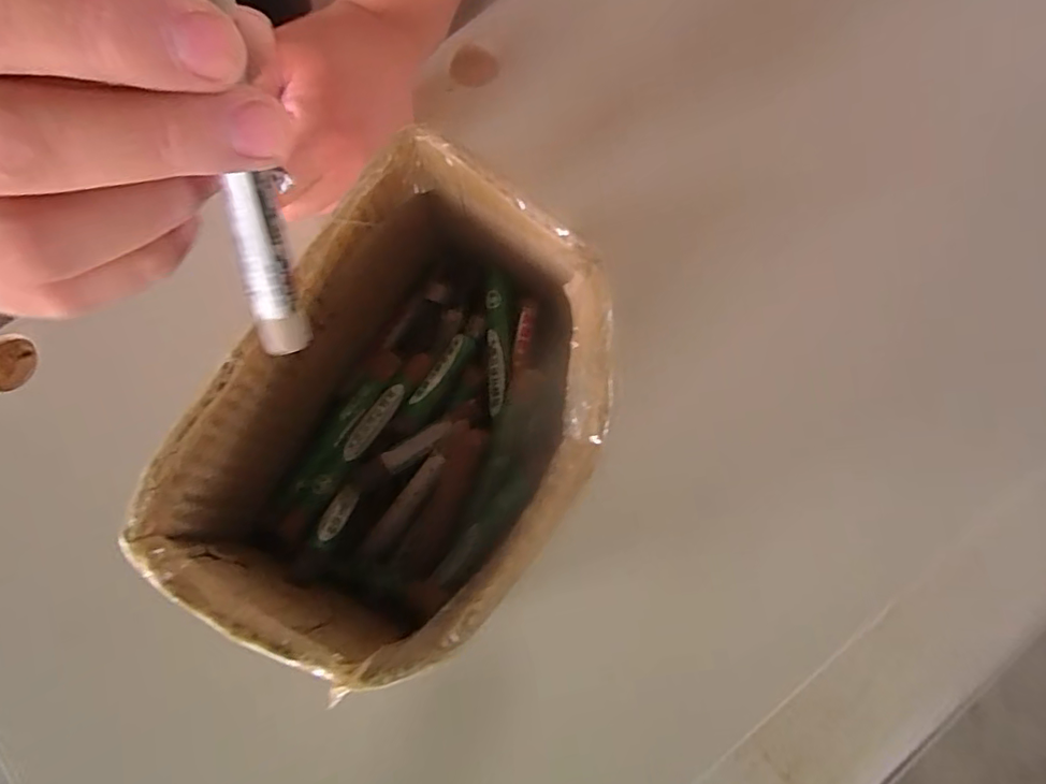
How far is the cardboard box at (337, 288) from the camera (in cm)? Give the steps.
Opposite edges: (556, 220), (242, 644)
Real size ≈ 23.0 cm
Apparent size = sqrt((556 - 242)^2 + (644 - 220)^2) = 528 px
Focal length ≈ 610 px
Depth = focal length * real size / apparent size = 610 * 23.0 / 528 = 26.6 cm
